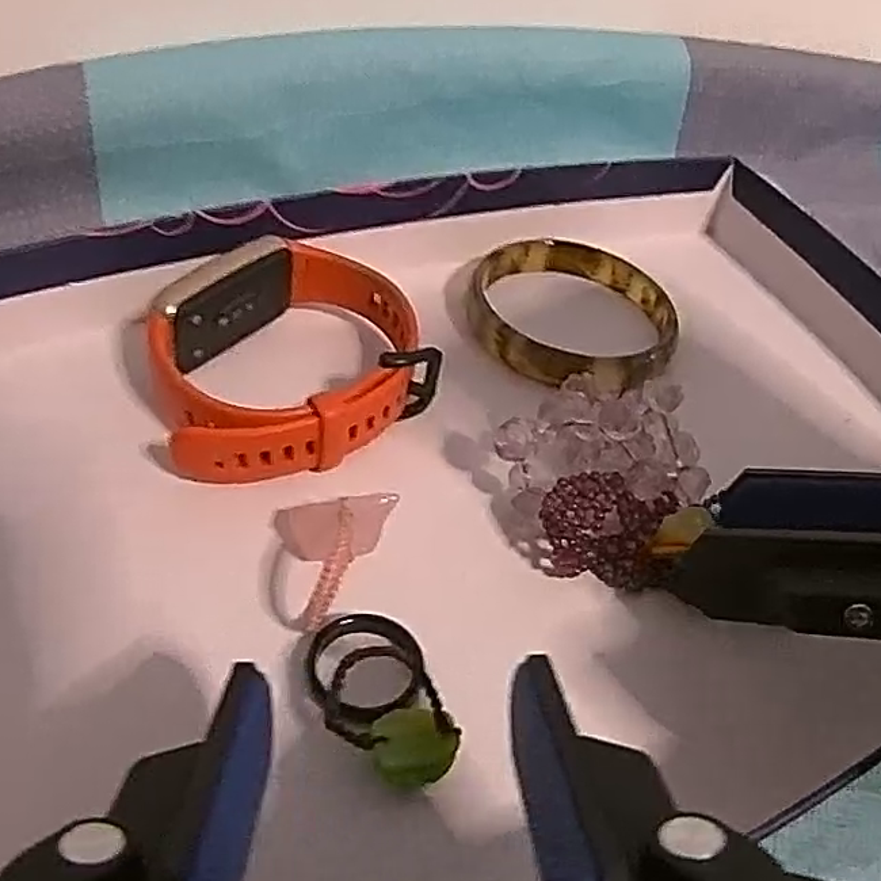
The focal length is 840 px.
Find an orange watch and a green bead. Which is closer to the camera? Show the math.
Orange watch: at (241, 290), depth ~ 20.4 cm
Green bead: at (415, 748), depth ~ 13.7 cm
Comparison: 13.7 < 20.4
Answer: green bead
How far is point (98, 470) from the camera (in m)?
0.183
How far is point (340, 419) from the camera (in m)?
0.180
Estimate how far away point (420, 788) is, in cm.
14.0
